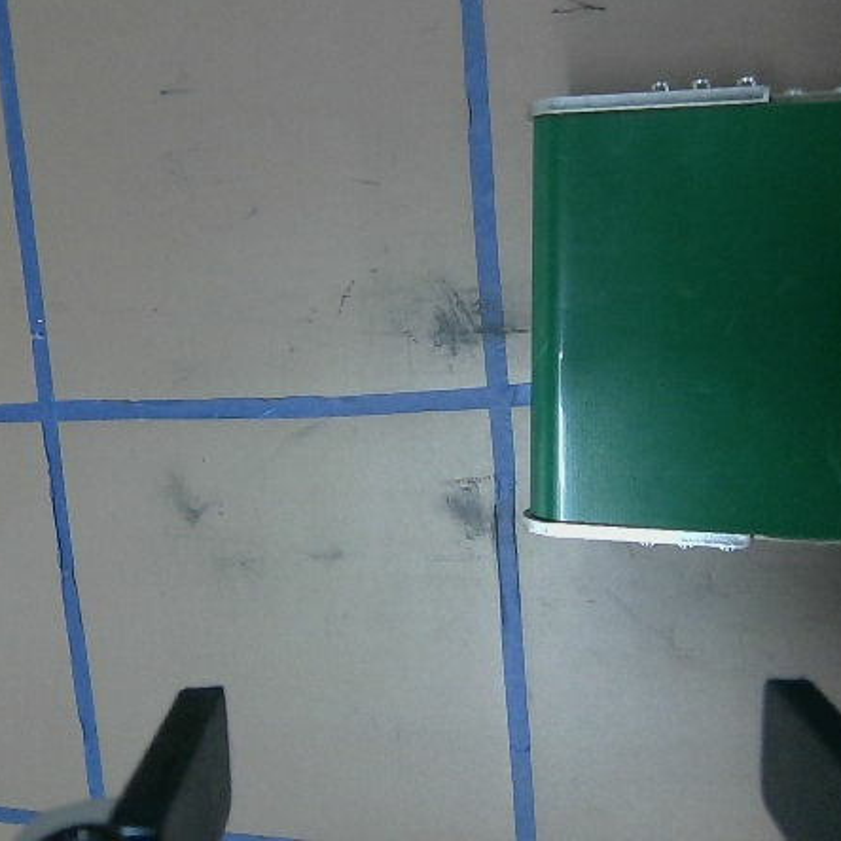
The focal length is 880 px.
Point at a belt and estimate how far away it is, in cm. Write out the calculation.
Position in the image: (777, 311)
Opposite edges: (773, 99), (773, 536)
Span in pixels = 536 - 99 = 437 px
True span ≈ 15.1 cm
Distance from the camera = focal length × true span / span in pixels = 880 × 15.1 / 437 = 30.4 cm
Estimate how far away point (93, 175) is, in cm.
44.2
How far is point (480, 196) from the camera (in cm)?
39.5
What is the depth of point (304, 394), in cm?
42.9
